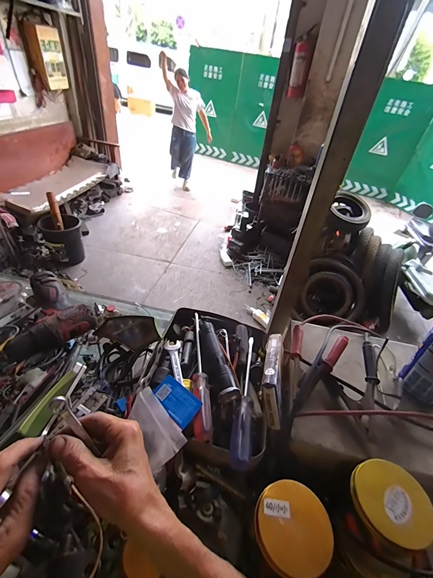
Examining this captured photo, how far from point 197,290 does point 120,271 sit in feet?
2.307

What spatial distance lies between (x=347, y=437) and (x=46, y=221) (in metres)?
2.697

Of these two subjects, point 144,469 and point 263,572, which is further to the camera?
point 263,572

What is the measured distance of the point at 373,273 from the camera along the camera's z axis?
213.9 cm

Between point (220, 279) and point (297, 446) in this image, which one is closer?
point (297, 446)

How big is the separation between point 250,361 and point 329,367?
12.7 centimetres

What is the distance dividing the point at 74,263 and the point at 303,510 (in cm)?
249.6

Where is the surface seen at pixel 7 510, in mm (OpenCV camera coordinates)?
(-185, 195, 235)

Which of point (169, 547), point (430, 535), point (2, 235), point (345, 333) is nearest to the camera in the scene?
point (169, 547)

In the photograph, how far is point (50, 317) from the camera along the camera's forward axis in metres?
0.483

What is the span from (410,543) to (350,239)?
2.380m

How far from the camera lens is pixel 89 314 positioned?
49.9 cm

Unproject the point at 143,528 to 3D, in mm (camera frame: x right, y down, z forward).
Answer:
(-64, 210, 233)

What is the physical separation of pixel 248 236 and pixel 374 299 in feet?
4.270

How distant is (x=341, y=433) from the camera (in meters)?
0.369

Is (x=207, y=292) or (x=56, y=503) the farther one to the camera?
(x=207, y=292)

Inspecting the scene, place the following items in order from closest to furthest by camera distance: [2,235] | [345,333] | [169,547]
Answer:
[169,547]
[345,333]
[2,235]

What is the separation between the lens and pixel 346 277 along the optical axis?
2073 millimetres

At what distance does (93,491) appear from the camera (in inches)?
9.35

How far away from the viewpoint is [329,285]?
2148mm

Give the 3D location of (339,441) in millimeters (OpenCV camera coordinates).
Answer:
(167, 207, 361)

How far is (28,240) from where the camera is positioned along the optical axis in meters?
2.357

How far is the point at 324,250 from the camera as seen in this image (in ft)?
7.874
